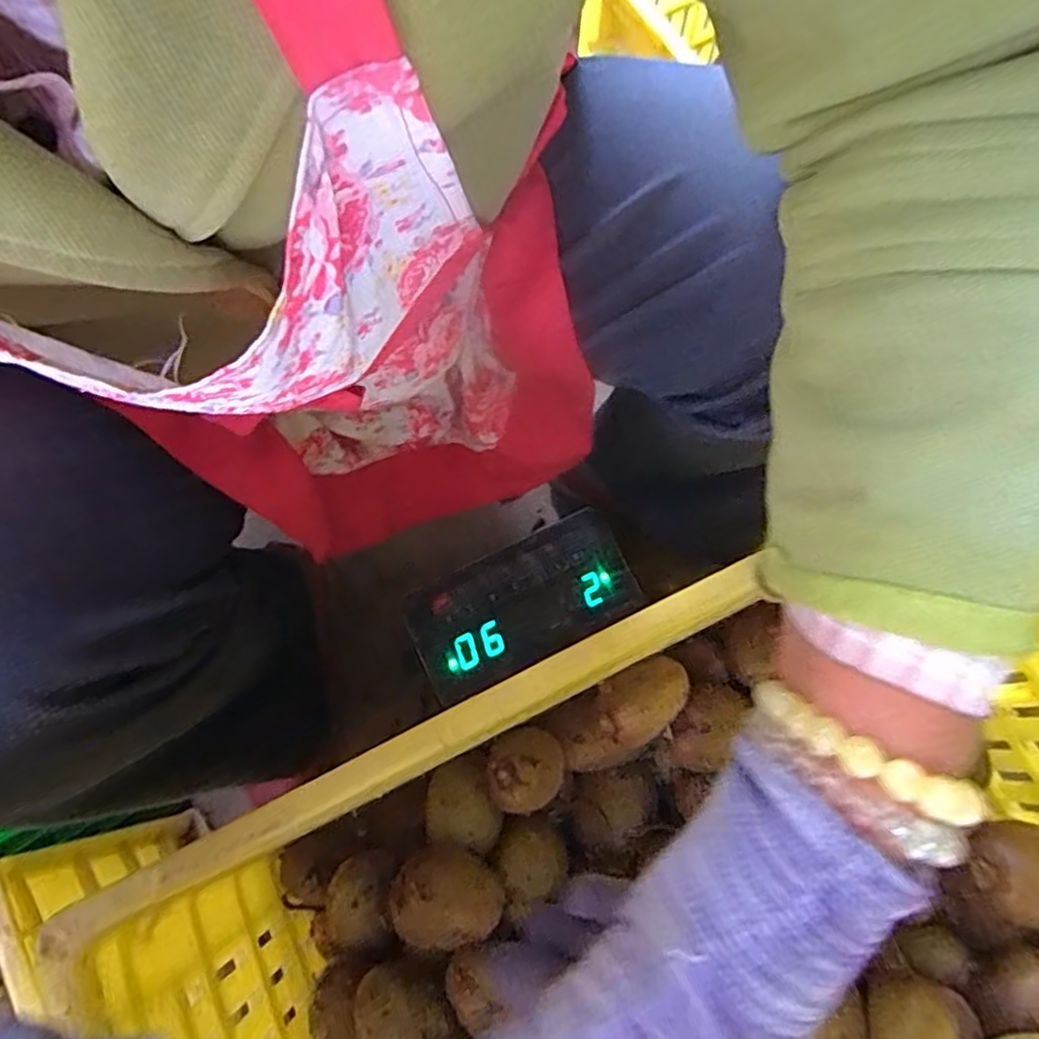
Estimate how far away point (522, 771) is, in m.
0.400
